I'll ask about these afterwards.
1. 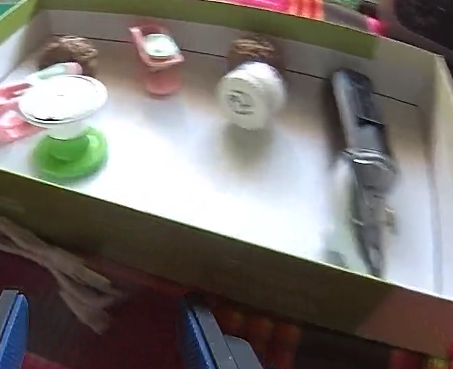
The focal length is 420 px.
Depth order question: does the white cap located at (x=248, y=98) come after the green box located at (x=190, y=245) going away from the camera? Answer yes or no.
yes
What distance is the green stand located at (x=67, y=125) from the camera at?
147 mm
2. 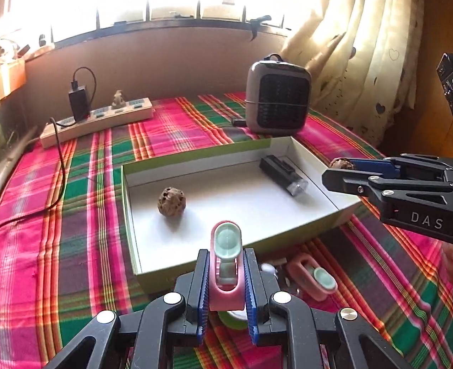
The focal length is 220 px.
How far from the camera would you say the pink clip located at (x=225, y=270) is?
100 mm
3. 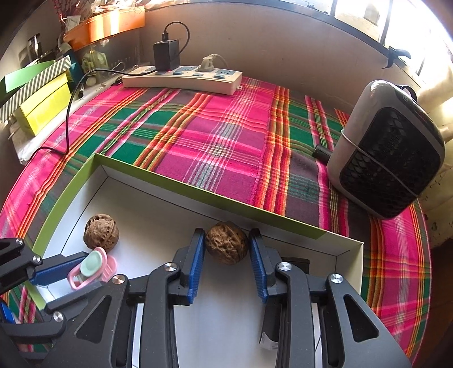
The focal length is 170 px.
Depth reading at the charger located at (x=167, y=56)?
243 mm
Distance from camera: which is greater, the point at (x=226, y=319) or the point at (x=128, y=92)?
the point at (x=128, y=92)
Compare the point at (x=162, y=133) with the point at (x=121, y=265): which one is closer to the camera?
the point at (x=121, y=265)
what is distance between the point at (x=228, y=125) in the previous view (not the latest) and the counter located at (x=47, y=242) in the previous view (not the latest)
352 mm
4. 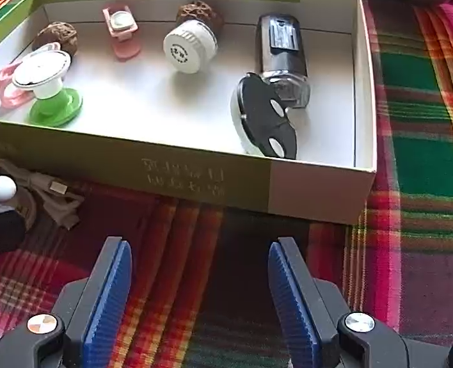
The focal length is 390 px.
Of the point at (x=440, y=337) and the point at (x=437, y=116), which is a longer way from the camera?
the point at (x=437, y=116)
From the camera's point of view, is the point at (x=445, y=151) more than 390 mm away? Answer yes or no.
no
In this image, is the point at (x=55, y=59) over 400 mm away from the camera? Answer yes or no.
no
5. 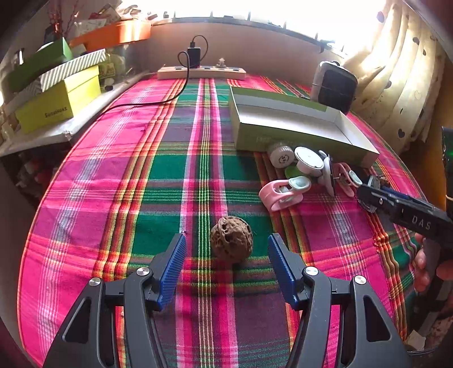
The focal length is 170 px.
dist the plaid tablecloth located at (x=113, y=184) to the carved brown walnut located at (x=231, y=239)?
130 mm
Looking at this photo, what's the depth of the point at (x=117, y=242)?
115 mm
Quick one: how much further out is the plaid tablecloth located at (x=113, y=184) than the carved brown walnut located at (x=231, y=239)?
44 mm
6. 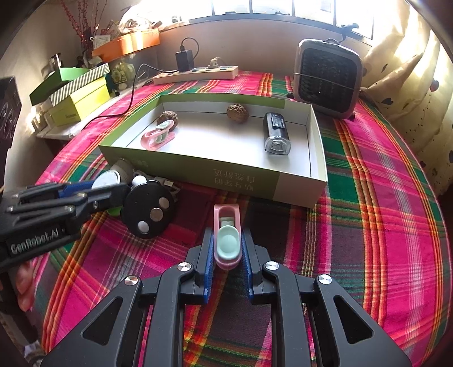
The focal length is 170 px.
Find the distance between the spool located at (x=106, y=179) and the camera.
130 mm
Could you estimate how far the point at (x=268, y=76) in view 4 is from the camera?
183 mm
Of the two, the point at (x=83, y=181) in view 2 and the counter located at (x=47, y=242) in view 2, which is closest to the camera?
the counter located at (x=47, y=242) in view 2
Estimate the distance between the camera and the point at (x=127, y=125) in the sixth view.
201 mm
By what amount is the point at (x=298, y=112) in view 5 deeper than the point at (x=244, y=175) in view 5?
120 mm
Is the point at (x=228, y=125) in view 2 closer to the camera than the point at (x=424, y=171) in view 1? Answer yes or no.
no
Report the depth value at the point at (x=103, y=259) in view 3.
91 mm
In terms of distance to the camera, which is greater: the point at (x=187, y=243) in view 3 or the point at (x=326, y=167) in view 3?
the point at (x=326, y=167) in view 3
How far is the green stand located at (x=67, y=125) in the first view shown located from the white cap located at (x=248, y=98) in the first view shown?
79 mm
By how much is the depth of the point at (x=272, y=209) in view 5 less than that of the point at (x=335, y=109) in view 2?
594 mm
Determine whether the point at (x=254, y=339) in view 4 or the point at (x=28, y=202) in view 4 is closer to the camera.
the point at (x=254, y=339) in view 4
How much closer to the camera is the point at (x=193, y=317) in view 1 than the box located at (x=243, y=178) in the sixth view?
27 mm
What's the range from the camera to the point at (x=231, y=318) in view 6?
90 mm
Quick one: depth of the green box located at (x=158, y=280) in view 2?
145 mm
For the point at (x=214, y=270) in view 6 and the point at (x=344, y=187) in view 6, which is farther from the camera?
the point at (x=344, y=187) in view 6
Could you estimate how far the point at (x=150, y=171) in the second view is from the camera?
253 mm
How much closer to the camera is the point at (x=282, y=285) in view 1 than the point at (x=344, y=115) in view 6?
101 mm
